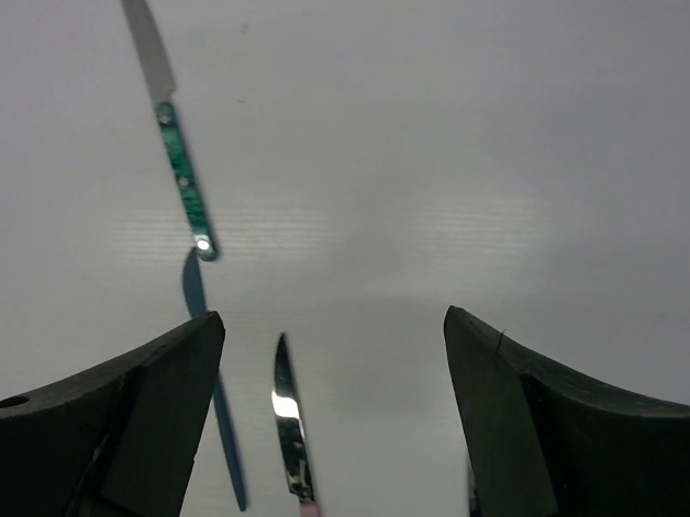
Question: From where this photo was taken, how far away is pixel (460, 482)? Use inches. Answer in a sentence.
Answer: Pixel (460, 482) sits 11.4 in from the camera.

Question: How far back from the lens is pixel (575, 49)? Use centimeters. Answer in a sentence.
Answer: Along the camera's viewing axis, pixel (575, 49) is 27.9 cm out.

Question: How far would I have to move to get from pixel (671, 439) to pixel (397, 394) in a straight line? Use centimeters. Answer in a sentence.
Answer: Measured point to point, pixel (671, 439) and pixel (397, 394) are 25.7 cm apart.

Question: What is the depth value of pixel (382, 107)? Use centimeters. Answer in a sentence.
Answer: Pixel (382, 107) appears at a camera distance of 29.1 cm.

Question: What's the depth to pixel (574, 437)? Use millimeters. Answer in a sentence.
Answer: Pixel (574, 437) appears at a camera distance of 64 mm.

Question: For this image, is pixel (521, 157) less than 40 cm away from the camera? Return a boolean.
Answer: True

